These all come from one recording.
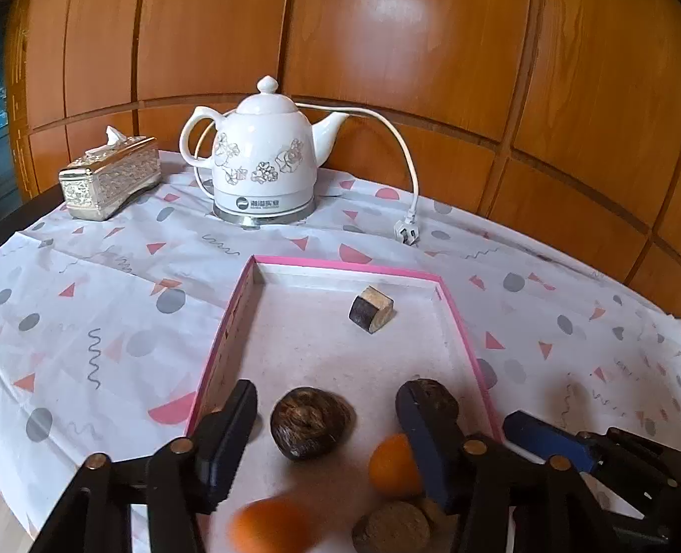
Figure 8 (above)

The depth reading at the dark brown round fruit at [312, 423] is 6.1 inches.
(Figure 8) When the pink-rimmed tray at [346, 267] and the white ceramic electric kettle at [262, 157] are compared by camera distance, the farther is the white ceramic electric kettle.
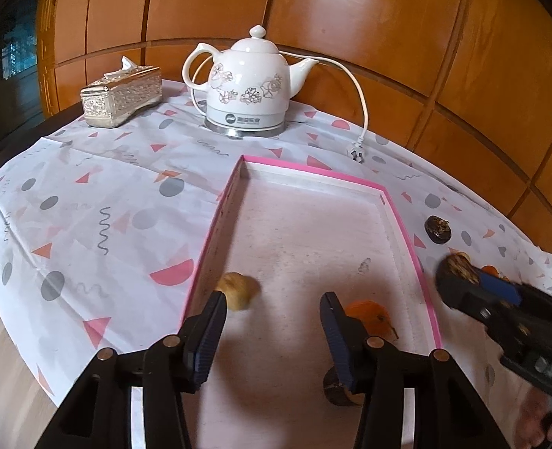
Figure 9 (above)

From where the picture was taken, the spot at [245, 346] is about 5.5 inches away.
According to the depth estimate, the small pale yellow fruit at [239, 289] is 5.9 inches from the camera.
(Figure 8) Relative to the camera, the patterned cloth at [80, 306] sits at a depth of 8.9 inches.
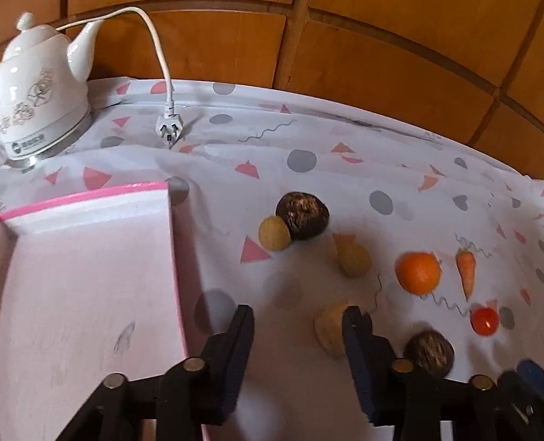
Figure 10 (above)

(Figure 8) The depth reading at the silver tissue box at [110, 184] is 14.3 inches.
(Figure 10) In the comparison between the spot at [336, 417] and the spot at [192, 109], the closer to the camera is the spot at [336, 417].
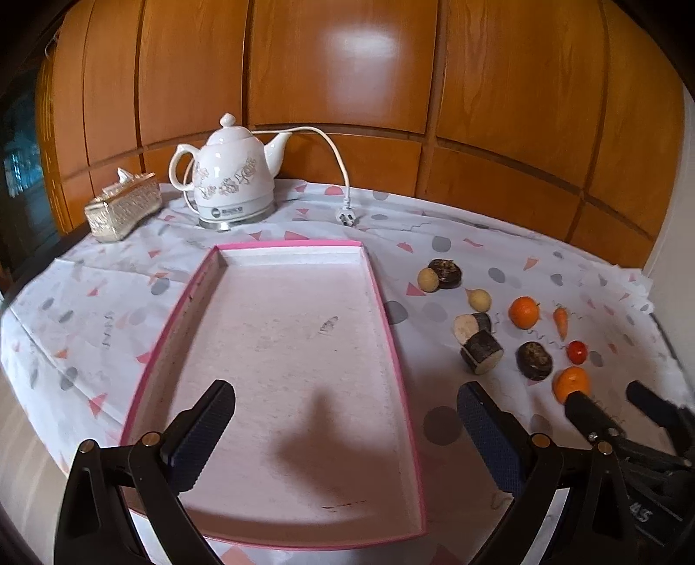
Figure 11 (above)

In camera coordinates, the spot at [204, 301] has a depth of 10.2 inches.
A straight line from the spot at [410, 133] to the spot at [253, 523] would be 22.7 inches long.
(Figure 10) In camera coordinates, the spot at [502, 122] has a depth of 14.4 inches.
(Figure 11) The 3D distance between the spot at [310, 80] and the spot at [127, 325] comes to 19.8 inches.
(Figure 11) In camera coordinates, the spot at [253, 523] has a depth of 4.4 inches.
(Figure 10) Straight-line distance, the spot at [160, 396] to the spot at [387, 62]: 17.6 inches.
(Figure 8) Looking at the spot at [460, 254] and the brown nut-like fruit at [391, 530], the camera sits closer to the brown nut-like fruit at [391, 530].
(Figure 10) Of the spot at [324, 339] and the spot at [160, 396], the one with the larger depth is the spot at [324, 339].
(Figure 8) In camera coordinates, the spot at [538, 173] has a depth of 16.3 inches.
